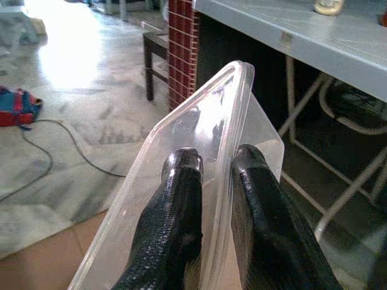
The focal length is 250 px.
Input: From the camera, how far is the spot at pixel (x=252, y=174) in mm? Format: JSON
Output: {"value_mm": 75}
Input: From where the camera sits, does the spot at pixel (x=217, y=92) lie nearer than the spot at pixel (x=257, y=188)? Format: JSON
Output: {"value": false}
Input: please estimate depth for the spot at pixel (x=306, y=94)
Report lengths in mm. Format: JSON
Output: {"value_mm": 889}
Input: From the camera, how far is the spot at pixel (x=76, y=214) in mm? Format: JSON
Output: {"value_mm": 904}
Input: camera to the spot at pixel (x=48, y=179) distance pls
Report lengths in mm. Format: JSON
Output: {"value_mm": 1009}
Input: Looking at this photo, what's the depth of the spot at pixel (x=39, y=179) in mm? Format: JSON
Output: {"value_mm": 1005}
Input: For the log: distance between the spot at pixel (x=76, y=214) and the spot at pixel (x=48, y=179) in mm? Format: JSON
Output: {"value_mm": 227}
